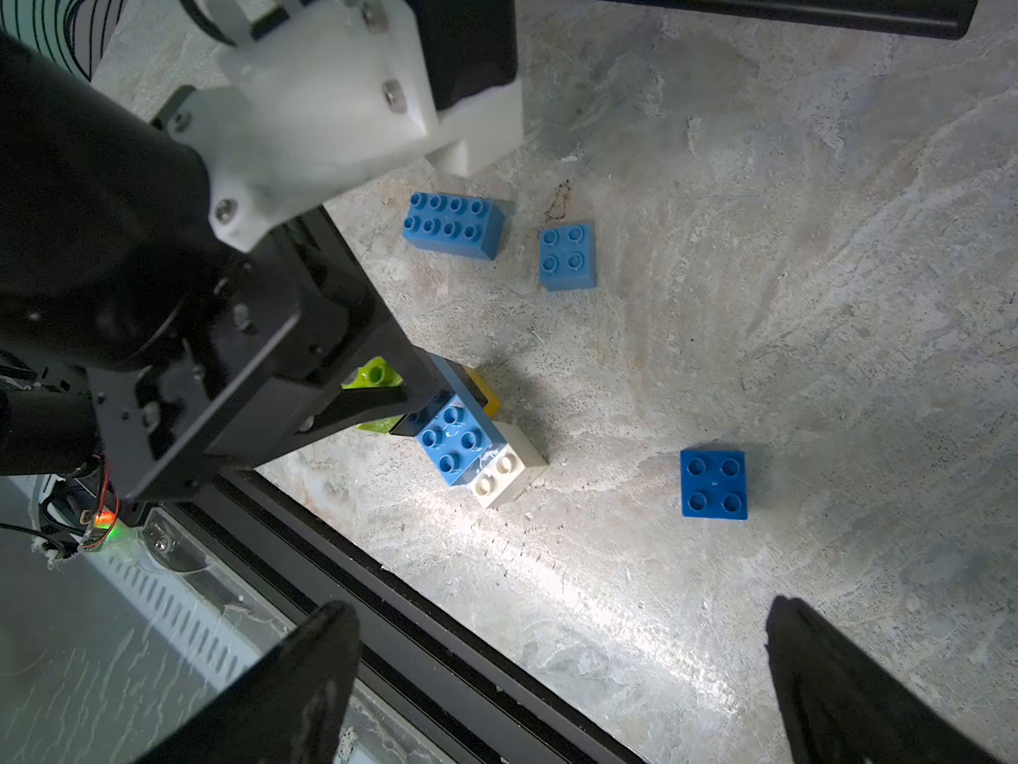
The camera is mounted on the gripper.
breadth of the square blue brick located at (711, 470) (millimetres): 32
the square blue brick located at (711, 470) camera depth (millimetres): 222
